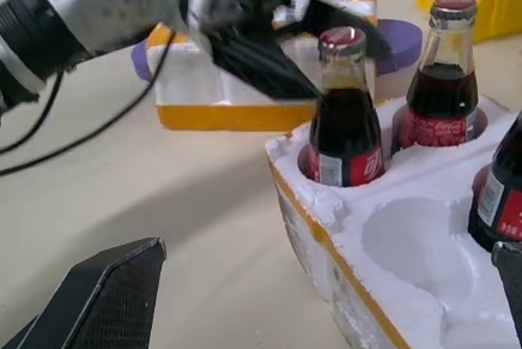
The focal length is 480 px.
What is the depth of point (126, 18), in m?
0.309
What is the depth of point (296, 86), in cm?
29.2
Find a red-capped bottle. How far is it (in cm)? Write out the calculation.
Location: (345, 157)
Opposite edges: (345, 28), (345, 186)
Apparent span = 186 - 28 = 158 px
True span ≈ 9.8 cm
Depth = focal length × true span / apparent span = 480 × 9.8 / 158 = 29.8 cm
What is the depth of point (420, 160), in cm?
32.9
